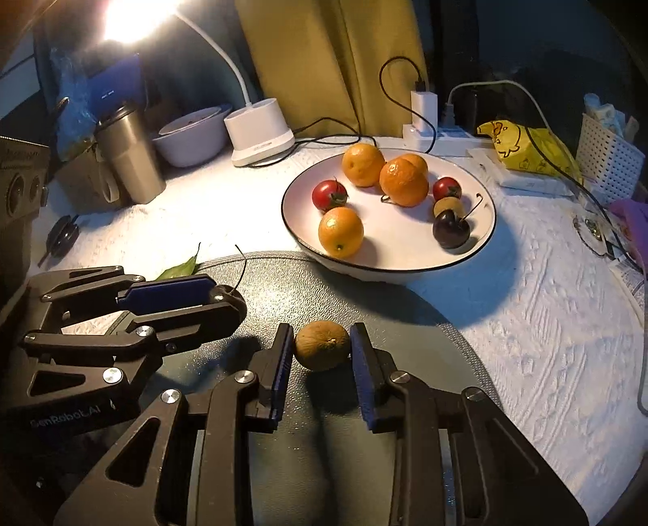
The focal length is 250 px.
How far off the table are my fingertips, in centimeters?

Roughly 1.6 centimetres

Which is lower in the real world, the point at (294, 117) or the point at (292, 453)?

The point at (292, 453)

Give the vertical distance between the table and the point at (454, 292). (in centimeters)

Roughly 0.0 centimetres

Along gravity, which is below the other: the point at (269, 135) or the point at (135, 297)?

The point at (269, 135)

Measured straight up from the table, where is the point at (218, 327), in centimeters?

Roughly 4.1 centimetres

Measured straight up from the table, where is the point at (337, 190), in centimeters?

Roughly 2.7 centimetres

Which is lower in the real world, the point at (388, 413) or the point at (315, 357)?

The point at (315, 357)

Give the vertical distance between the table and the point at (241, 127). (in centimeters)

Roughly 5.0 centimetres

